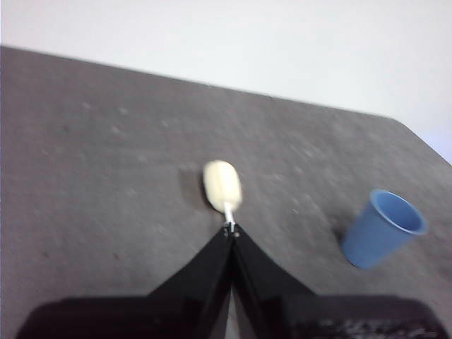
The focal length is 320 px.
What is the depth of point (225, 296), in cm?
11.4
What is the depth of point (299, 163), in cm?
68.3
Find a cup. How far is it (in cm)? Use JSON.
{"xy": [383, 227], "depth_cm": 43.5}
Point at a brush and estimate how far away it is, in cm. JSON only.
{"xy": [222, 185], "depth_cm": 44.2}
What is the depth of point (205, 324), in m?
0.08
